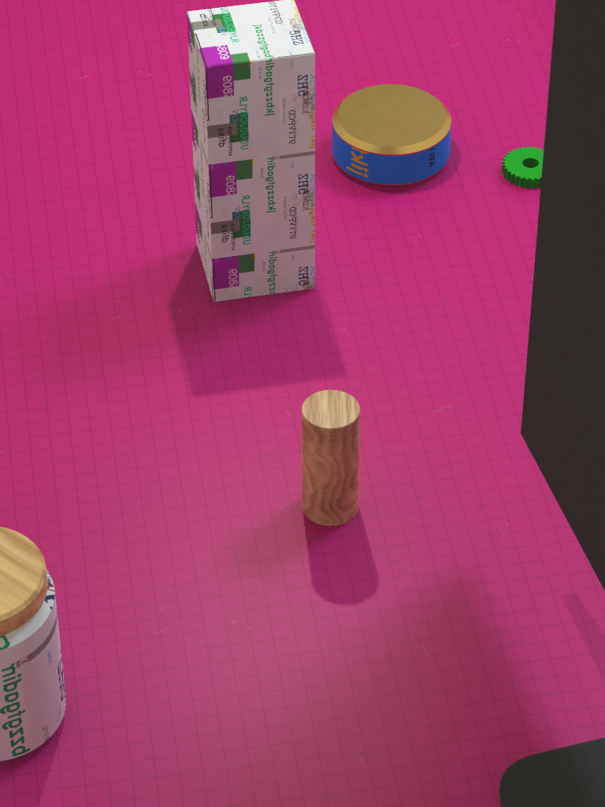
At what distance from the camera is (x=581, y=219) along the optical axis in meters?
1.191

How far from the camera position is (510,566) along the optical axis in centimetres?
138.6

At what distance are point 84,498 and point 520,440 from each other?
27.4 centimetres

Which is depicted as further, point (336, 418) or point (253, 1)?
point (253, 1)

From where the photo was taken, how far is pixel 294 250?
1.552 m

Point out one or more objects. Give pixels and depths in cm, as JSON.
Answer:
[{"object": "gear", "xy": [521, 165], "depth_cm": 166.8}, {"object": "can", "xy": [391, 135], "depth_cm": 165.0}]

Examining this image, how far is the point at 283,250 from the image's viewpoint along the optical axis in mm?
1551

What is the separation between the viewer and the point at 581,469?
49.92 inches

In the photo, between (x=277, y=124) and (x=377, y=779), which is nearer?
(x=377, y=779)

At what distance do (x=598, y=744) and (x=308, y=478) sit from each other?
0.243 metres

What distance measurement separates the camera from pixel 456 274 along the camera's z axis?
62.58 inches

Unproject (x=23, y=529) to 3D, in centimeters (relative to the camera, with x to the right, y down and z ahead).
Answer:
(-16.8, 7.6, 141.0)

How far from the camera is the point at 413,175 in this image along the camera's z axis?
1655 millimetres

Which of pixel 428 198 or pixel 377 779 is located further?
pixel 428 198

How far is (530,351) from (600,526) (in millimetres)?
117

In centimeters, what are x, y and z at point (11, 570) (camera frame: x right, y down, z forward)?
(-15.3, 8.7, 122.9)

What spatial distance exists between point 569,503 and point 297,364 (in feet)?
0.917

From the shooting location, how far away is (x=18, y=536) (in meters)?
1.247
